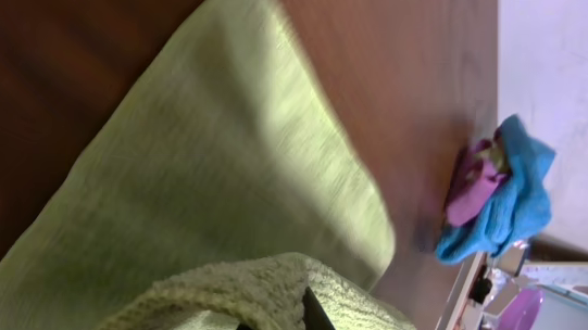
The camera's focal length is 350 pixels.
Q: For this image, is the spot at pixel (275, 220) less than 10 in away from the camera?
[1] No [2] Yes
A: 2
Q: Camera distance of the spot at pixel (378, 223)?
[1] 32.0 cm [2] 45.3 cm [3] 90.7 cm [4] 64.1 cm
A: 1
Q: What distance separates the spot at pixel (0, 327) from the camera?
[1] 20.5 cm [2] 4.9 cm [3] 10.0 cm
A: 3
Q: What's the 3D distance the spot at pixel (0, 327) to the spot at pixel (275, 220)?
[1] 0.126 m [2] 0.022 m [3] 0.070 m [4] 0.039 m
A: 1
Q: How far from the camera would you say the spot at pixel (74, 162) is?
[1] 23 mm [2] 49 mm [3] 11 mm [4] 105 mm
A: 4
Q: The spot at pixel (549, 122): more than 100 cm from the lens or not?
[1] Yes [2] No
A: 2
